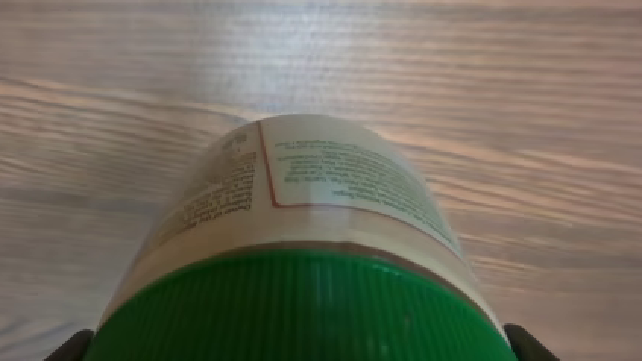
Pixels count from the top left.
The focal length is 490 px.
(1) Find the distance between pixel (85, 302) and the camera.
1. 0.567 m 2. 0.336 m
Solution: 2. 0.336 m
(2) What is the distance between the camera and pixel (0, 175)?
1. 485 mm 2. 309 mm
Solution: 2. 309 mm
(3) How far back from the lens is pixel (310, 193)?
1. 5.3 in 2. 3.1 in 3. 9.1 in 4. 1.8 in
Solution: 2. 3.1 in
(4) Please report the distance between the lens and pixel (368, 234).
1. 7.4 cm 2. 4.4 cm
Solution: 1. 7.4 cm
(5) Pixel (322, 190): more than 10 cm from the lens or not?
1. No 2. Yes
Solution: 1. No
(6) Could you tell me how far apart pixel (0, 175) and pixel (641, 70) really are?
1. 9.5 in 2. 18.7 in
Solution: 2. 18.7 in
